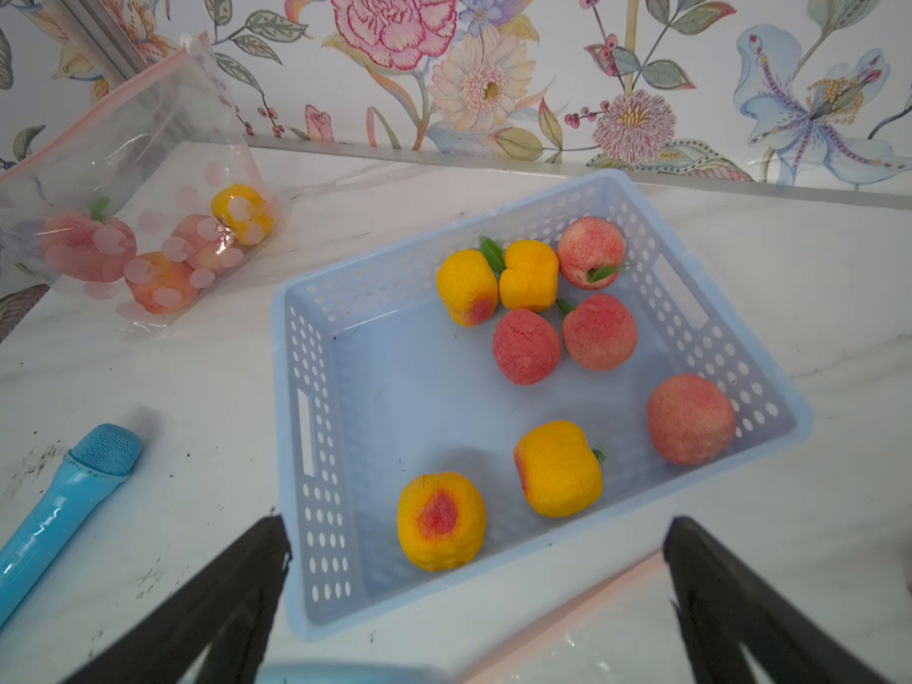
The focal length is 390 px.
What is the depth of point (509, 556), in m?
0.23
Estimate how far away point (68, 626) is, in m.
0.31
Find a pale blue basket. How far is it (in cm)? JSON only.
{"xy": [297, 445], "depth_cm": 28.2}
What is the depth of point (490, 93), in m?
0.47
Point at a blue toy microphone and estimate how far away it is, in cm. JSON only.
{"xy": [29, 541], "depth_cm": 31.6}
